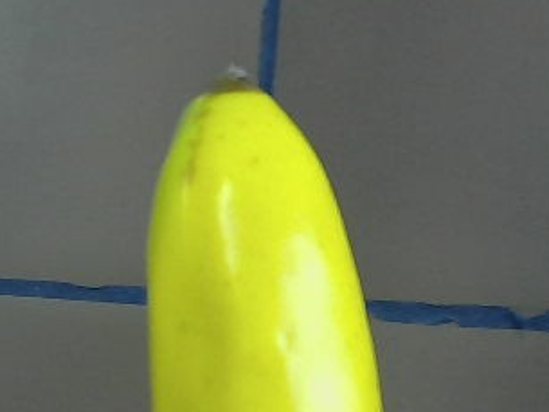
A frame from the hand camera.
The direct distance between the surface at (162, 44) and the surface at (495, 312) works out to 9.2 inches.
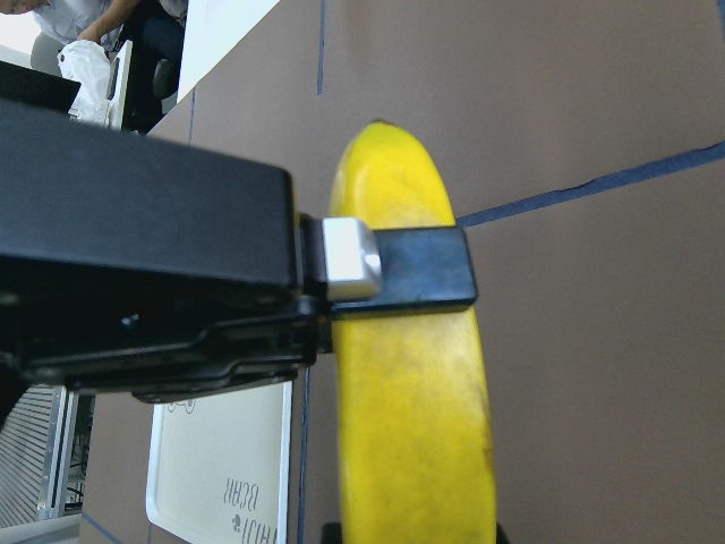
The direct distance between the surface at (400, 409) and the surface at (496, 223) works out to 11.7 inches.
